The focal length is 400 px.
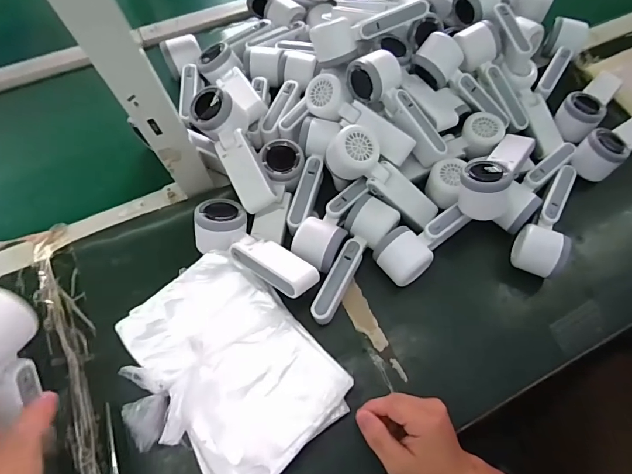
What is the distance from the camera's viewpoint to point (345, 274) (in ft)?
1.531

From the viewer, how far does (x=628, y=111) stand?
591 millimetres

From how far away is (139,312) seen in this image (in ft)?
1.494

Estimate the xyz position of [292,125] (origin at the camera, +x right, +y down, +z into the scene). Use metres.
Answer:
(-0.030, -0.156, 0.570)

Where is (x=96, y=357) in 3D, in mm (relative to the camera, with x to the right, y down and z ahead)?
(-241, 135, 486)

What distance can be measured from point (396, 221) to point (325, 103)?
18.5 centimetres

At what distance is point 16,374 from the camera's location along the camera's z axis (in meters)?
0.369

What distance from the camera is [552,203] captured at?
1.601 ft

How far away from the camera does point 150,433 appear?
16.84 inches

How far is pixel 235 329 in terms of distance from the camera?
44.4 cm

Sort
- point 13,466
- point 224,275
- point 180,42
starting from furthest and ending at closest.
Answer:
point 180,42, point 224,275, point 13,466

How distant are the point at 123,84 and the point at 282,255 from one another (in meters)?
0.224

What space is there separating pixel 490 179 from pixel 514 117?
0.183 meters

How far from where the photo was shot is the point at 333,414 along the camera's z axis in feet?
1.362

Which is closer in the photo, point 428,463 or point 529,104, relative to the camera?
point 428,463

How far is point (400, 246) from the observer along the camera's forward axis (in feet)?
1.556

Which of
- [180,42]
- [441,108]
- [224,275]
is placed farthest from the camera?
[180,42]

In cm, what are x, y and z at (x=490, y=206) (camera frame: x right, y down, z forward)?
(22.2, -3.9, 48.6)

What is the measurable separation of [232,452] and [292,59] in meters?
0.521

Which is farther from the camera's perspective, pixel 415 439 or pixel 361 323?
pixel 361 323

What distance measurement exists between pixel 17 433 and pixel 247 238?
10.06 inches

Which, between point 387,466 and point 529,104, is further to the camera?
point 529,104

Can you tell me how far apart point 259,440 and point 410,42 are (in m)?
0.556
